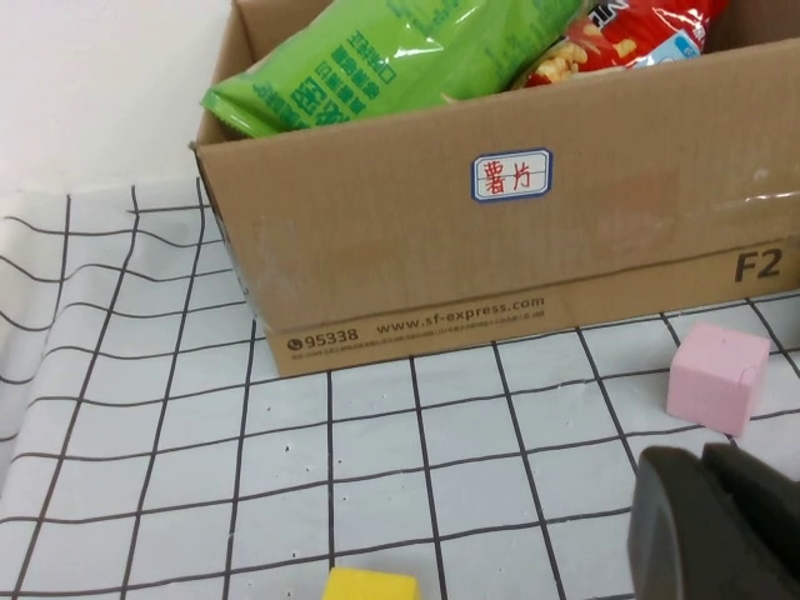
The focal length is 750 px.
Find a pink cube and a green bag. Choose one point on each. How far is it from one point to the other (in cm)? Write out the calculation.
Pink cube: at (718, 371), depth ≈ 34.7 cm
Green bag: at (370, 56), depth ≈ 34.8 cm
Offset in the image plane ≈ 21.5 cm
Depth offset = 34.8 − 34.7 = 0.1 cm
Distance = √(offset in the image plane² + depth offset²) = √(21.5² + 0.1²) = 21.5 cm
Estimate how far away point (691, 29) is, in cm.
44.5
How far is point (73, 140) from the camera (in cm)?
56.9
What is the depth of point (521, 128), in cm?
34.2
